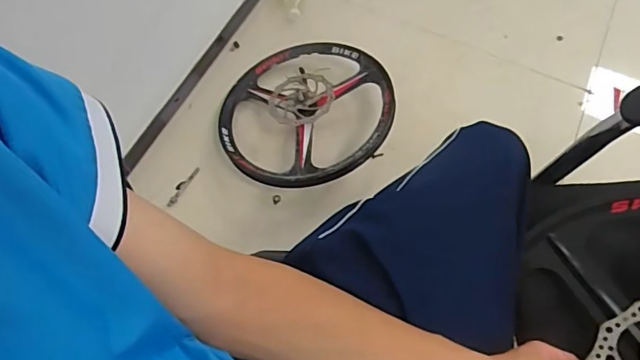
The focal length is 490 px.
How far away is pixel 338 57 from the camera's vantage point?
1.248m

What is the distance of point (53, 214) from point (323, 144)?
3.393 ft

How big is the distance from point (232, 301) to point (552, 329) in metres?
0.386

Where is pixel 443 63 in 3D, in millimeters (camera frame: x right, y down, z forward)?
(337, -316, 1328)

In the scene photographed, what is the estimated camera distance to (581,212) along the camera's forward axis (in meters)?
0.561

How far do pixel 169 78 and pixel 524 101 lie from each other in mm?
884

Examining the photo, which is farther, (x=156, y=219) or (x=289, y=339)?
(x=289, y=339)

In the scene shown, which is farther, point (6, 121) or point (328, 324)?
point (328, 324)

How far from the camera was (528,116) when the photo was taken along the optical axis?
48.50 inches

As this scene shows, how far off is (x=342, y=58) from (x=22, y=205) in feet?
3.526

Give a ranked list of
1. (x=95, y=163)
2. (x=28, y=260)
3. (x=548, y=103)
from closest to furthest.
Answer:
(x=28, y=260), (x=95, y=163), (x=548, y=103)

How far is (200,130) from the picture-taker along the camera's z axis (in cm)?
120.6

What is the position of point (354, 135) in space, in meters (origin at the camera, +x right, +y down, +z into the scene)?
(0.092, -0.116, 1.271)

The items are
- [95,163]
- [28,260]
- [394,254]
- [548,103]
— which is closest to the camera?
[28,260]

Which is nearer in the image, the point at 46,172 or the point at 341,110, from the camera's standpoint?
the point at 46,172

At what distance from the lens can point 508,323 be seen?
56.4 cm

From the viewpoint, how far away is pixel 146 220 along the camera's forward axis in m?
0.311

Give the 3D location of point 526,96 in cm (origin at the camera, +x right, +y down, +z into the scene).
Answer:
(54.1, -21.8, 125.9)

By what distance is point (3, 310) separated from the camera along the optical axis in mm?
220

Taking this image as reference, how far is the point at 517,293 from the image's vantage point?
0.571 metres

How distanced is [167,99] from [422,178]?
0.808 meters

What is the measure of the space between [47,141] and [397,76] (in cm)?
115.3

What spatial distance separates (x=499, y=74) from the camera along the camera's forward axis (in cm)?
129.6
